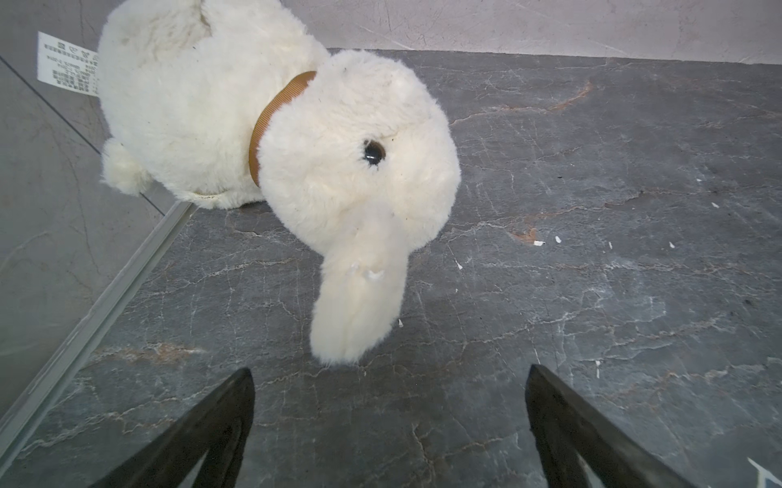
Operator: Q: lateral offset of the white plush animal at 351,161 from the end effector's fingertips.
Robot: 17 millimeters to the left
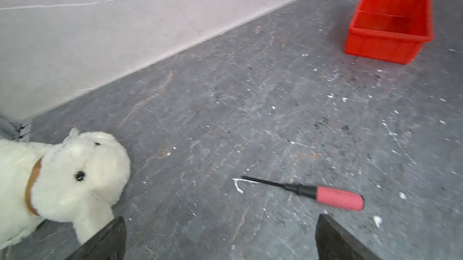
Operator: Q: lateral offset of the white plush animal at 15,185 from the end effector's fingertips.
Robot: 271 millimeters to the left
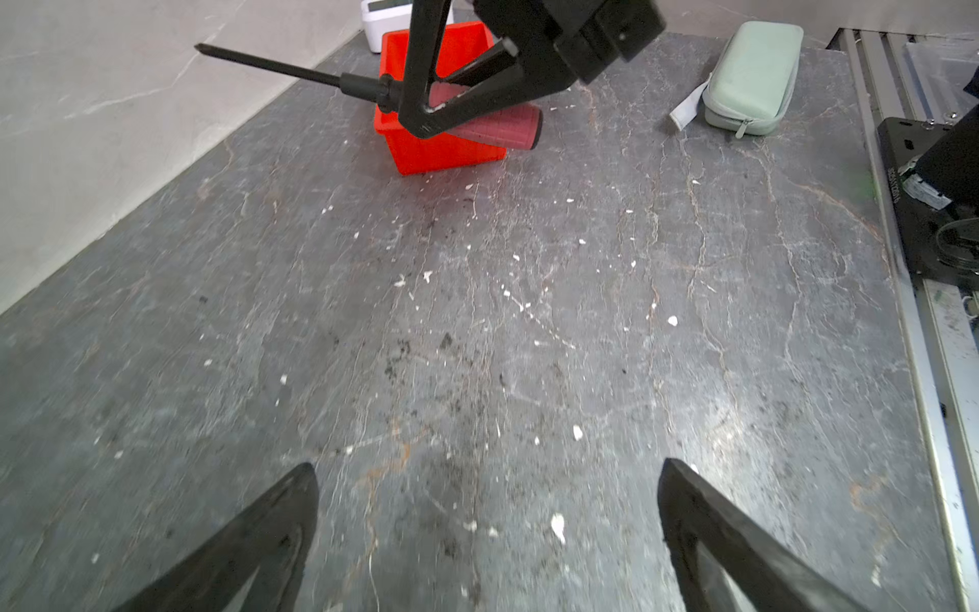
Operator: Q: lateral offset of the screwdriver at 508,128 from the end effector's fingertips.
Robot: 11 millimeters to the right
